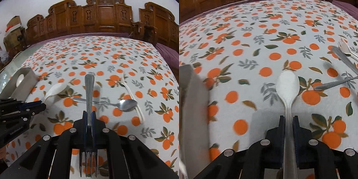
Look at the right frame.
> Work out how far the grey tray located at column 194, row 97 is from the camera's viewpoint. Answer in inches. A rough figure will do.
Its depth is about 5 in.
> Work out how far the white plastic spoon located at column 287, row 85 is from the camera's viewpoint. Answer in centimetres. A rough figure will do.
I'd say 16 cm.
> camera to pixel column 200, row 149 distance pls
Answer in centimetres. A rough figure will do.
The camera is 11 cm from pixel column 200, row 149.
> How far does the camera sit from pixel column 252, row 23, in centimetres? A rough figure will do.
30 cm, roughly.
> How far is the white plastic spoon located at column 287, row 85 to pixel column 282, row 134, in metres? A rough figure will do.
Somewhere around 0.08 m.
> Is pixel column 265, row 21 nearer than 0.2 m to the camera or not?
no
